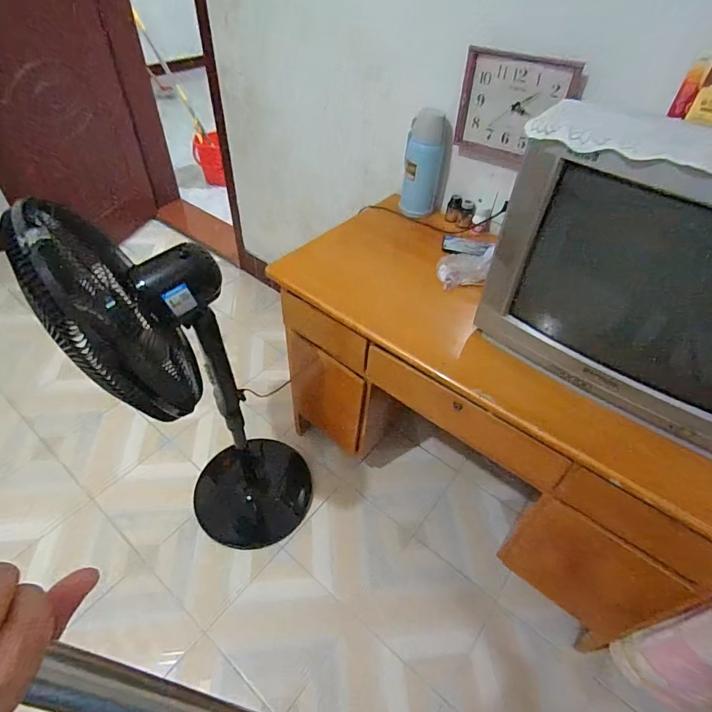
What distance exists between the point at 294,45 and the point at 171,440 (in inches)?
59.07

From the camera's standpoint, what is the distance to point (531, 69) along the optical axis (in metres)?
1.011

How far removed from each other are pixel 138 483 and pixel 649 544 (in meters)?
1.473

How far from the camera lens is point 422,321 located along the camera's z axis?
4.750 feet

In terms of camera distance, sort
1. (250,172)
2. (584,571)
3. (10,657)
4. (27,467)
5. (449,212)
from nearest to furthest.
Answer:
(10,657) → (584,571) → (449,212) → (27,467) → (250,172)

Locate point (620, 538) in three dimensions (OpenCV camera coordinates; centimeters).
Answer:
(54.0, 37.2, 87.2)

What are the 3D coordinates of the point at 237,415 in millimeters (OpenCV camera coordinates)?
(-322, 160, 1155)

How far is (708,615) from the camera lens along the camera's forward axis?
86.0cm

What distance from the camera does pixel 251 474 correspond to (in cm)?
155.4

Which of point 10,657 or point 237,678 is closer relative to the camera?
point 10,657

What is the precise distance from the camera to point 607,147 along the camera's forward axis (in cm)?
61.6

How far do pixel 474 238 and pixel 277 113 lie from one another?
103.2 centimetres

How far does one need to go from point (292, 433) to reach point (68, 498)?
0.764 metres

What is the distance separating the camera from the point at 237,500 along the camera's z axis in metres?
1.509

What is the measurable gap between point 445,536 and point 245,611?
653mm

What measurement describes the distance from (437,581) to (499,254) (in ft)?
3.181

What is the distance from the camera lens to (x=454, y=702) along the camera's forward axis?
1.108m

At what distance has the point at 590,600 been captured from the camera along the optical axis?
1119 mm

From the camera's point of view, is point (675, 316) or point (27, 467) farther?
point (27, 467)

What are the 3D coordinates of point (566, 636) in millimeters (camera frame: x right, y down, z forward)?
(587, 784, 1195)

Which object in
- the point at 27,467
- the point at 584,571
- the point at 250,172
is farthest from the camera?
the point at 250,172

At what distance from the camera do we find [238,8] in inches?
60.21

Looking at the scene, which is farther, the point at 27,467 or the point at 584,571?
the point at 27,467
